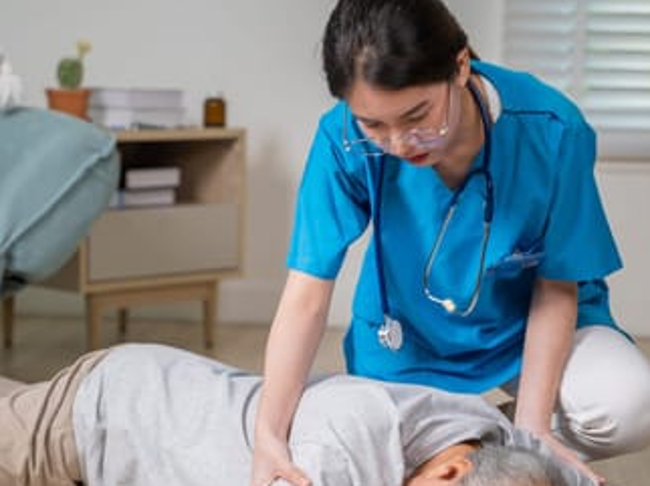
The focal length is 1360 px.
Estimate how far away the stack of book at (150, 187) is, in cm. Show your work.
Edge pixels: (119, 189), (179, 186)
True size ≈ 15.3 cm
Size in the image = √((179 - 119)² + (189 - 186)²) = 60 px
Depth = focal length × true size / size in the image = 1360 × 15.3 / 60 = 346.8 cm
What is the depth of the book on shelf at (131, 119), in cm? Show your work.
Edge pixels: (90, 117), (184, 119)
True size ≈ 23.5 cm
Size in the image = √((184 - 90)² + (119 - 117)²) = 94 px
Depth = focal length × true size / size in the image = 1360 × 23.5 / 94 = 340.0 cm
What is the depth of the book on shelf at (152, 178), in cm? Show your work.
Edge pixels: (123, 179), (181, 177)
True size ≈ 14.5 cm
Size in the image = √((181 - 123)² + (179 - 177)²) = 58 px
Depth = focal length × true size / size in the image = 1360 × 14.5 / 58 = 340.0 cm
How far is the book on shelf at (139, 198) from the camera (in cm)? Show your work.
Edge pixels: (112, 201), (176, 198)
True size ≈ 16.1 cm
Size in the image = √((176 - 112)² + (201 - 198)²) = 64 px
Depth = focal length × true size / size in the image = 1360 × 16.1 / 64 = 342.1 cm
